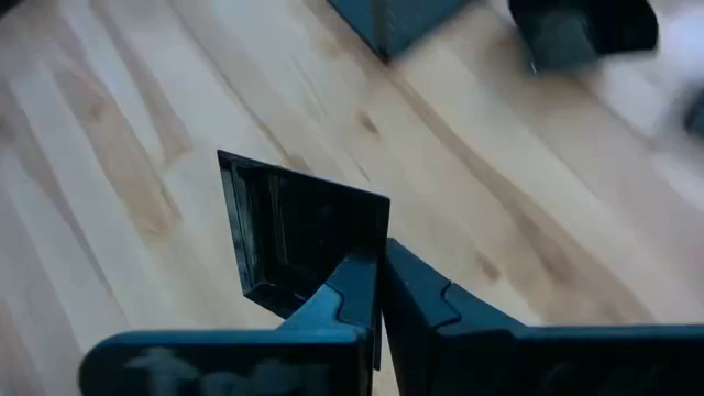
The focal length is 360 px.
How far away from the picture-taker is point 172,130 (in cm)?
32.6

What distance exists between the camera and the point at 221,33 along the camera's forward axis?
33.9 cm

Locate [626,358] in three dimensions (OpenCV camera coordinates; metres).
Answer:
(0.027, 0.016, 0.035)

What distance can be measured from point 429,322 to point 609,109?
0.286 metres

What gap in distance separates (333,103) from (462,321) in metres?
0.265

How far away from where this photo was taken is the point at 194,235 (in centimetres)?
30.1

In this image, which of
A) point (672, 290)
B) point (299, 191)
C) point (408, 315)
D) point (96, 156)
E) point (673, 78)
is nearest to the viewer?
point (408, 315)

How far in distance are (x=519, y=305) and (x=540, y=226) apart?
0.059m

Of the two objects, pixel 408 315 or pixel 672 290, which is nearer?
pixel 408 315

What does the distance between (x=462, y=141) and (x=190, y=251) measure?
0.784ft

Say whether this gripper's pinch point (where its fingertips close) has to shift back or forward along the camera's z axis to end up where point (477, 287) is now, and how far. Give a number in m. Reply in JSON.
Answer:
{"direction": "forward", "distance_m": 0.147}

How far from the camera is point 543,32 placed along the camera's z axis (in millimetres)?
275

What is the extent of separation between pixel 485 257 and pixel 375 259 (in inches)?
7.69

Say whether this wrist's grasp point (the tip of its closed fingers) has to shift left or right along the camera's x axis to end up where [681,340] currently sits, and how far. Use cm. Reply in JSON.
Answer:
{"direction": "right", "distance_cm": 2.2}

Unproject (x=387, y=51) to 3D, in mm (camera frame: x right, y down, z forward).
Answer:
(30, -117, 289)

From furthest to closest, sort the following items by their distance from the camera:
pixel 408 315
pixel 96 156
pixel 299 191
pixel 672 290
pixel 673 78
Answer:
pixel 96 156, pixel 673 78, pixel 672 290, pixel 299 191, pixel 408 315

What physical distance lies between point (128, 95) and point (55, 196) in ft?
0.382

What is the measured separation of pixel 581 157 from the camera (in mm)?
263

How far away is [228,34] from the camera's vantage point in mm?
338

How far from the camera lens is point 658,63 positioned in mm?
267

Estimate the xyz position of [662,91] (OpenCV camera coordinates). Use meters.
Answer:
(0.232, -0.077, 0.263)

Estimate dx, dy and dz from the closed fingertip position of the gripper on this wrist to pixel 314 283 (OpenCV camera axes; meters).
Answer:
(-0.023, 0.013, 0.019)

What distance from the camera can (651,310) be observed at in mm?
236

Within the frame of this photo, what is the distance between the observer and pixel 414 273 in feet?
0.265

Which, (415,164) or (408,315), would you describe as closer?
(408,315)

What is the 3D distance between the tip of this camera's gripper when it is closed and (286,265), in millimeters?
41

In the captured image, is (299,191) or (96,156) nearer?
(299,191)
